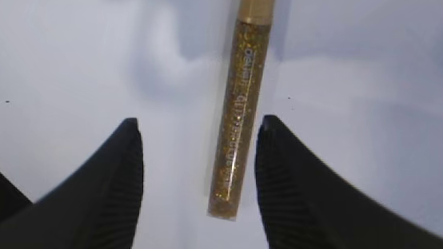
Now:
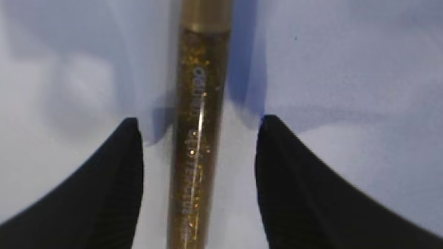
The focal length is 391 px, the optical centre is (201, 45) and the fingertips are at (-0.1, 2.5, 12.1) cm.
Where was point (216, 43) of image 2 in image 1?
[261, 33]
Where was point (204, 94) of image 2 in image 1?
[251, 69]
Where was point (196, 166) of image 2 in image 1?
[240, 125]
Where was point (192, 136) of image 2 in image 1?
[239, 101]
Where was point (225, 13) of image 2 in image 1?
[269, 12]
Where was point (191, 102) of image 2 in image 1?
[241, 75]
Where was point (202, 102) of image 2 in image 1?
[249, 75]
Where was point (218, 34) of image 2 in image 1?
[263, 26]
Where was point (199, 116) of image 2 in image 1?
[246, 85]
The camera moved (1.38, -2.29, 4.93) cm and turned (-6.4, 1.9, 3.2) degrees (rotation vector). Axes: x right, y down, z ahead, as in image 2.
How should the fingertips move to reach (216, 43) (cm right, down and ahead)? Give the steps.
Same point in image 1: (261, 33)
Lens distortion: small
Corrected for the turn = (261, 33) rotated by (6.4, -1.9, -3.2) degrees = (246, -14)
Shift in y = -14 - 43 = -57 px
Pixels from centre = -14 - 45 = -59 px
Depth = (focal length * move down - pixels from centre * move ahead) / shift = (391 * (-2.29) - (-59) * 4.93) / (-57) = (-895.39 - (-290.87)) / (-57) = -604.52 / (-57) = 10.6 cm
Right of the camera = (x - centre x) * depth / focal length = (216 - 201) * 10.6 / 391 = 0.4 cm
Down from the camera = (y - centre y) * depth / focal length = (43 - 45) * 10.6 / 391 = -0.1 cm
From the fingertips = (right, down, depth) - fingertips = (0.4, -0.1, 10.6) - (-0.1, 2.5, 12.1) = (0.5, -2.6, -1.5) cm
Would the fingertips close on that exact spot? no
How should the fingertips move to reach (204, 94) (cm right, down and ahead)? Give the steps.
Same point in image 1: (251, 69)
Lens distortion: small
Corrected for the turn = (251, 69) rotated by (6.4, -1.9, -3.2) degrees = (238, 23)
Shift in y = 23 - 94 = -71 px
Pixels from centre = 23 - 45 = -22 px
Depth = (focal length * move down - pixels from centre * move ahead) / shift = (391 * (-2.29) - (-22) * 4.93) / (-71) = (-895.39 - (-108.46)) / (-71) = -786.93 / (-71) = 11.1 cm
Right of the camera = (x - centre x) * depth / focal length = (204 - 201) * 11.1 / 391 = 0.1 cm
Down from the camera = (y - centre y) * depth / focal length = (94 - 45) * 11.1 / 391 = 1.4 cm
From the fingertips = (right, down, depth) - fingertips = (0.1, 1.4, 11.1) - (-0.1, 2.5, 12.1) = (0.2, -1.1, -1.0) cm
Would the fingertips close on that exact spot? maybe
